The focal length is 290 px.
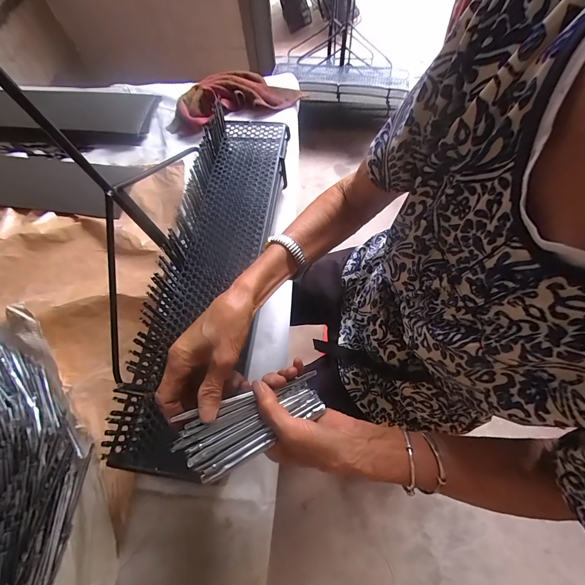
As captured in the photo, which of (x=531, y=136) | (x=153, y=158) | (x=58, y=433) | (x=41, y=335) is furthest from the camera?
(x=153, y=158)

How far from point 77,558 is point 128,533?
0.231 ft

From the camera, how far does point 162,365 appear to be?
41.7 cm

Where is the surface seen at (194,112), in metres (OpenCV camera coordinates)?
(-0.251, -0.463, 0.746)

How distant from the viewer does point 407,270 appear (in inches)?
12.82

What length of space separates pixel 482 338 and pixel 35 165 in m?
1.013

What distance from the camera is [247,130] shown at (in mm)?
584

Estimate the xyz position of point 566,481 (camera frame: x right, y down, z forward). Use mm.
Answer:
(233, 161, 247)

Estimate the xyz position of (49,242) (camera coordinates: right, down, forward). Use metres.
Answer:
(-0.500, -0.104, 0.599)

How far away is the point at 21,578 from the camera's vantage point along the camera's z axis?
37.2 centimetres

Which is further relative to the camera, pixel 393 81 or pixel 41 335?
pixel 393 81

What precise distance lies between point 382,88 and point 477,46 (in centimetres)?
156.8

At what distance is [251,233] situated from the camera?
0.486 metres

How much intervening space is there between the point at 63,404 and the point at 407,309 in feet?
1.802

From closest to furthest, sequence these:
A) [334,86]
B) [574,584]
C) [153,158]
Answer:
[153,158] < [574,584] < [334,86]

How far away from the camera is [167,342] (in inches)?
16.62

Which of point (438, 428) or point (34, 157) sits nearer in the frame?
point (438, 428)

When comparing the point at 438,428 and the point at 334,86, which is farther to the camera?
the point at 334,86

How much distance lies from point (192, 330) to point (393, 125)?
0.968 ft

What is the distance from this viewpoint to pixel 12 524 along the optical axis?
383 mm

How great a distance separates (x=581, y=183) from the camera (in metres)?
0.151

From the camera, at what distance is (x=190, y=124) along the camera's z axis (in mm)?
718

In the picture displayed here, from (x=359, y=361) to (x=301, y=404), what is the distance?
0.749 ft
